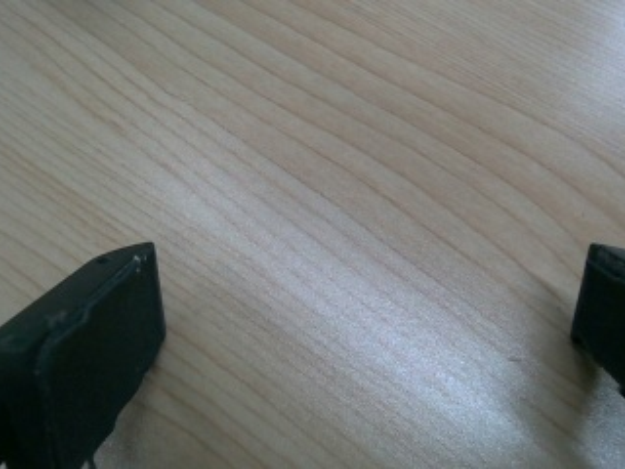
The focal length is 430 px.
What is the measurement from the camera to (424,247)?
0.105 meters

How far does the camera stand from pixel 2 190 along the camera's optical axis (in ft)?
0.388

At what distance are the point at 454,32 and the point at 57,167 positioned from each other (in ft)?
0.427

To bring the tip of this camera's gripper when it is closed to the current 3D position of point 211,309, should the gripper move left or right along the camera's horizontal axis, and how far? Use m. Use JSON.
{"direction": "left", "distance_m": 0.037}

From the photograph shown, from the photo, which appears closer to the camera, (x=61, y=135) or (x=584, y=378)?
(x=584, y=378)

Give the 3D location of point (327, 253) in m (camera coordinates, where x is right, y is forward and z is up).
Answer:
(0.004, 0.106, -0.005)

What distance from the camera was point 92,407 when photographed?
63mm

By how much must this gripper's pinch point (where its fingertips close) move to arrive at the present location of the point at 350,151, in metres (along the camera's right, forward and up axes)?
(-0.002, 0.008, 0.032)

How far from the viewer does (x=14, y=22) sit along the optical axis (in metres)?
0.150

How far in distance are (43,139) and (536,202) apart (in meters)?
0.140

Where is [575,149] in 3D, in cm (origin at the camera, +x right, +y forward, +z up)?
(7.5, 11.7, 2.4)

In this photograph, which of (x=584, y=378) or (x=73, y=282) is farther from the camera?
(x=584, y=378)

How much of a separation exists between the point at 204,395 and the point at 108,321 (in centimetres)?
3.4

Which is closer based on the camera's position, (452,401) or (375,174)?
(452,401)

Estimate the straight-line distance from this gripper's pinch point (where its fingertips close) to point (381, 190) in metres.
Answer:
0.021

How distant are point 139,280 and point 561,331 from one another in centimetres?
9.1

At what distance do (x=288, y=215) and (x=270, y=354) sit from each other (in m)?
0.036

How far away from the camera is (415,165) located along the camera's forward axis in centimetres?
11.7

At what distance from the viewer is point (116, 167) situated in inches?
4.74

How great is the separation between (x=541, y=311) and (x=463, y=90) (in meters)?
0.070

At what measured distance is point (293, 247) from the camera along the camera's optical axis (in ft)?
0.351

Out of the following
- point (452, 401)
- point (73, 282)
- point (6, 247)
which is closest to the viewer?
point (73, 282)

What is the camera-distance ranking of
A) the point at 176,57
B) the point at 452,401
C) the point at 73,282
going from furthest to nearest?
the point at 176,57, the point at 452,401, the point at 73,282

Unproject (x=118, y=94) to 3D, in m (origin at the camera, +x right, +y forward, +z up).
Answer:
(-0.060, 0.133, 0.043)

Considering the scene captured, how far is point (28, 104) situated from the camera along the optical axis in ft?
0.434

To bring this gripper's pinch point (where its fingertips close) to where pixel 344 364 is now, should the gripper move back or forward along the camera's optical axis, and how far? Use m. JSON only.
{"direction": "back", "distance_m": 0.018}

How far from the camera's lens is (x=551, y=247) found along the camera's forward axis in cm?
10.4
